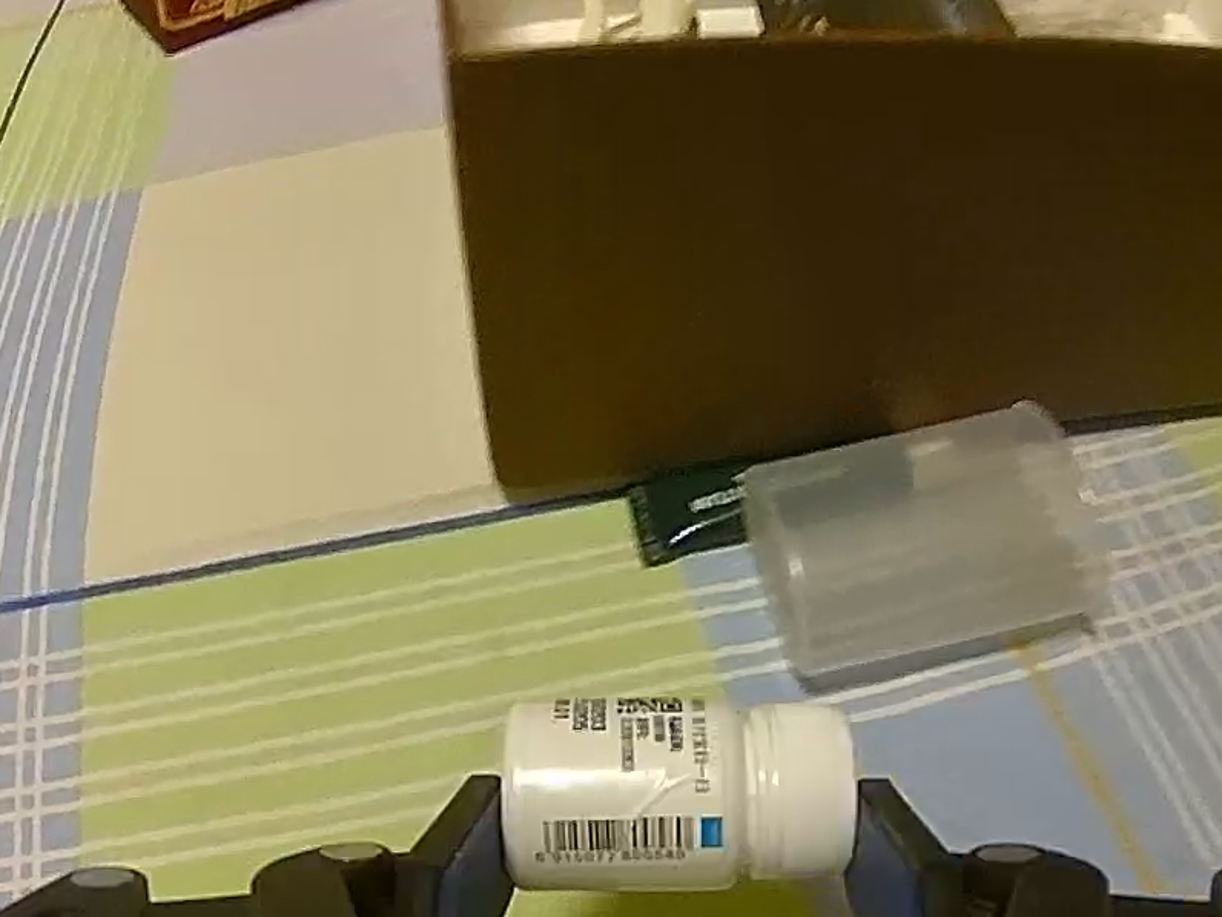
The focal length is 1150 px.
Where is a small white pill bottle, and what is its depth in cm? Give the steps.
Pixel: (636, 793)
Edge pixels: (501, 792), (855, 792)
Size in the image = 855 − 501 = 354 px
Physical size ≈ 4.6 cm
Depth = focal length × physical size ÷ size in the image = 1150 × 4.6 ÷ 354 = 14.9 cm
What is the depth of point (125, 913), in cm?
8.6
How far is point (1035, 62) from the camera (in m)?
0.204
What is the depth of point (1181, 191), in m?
0.238
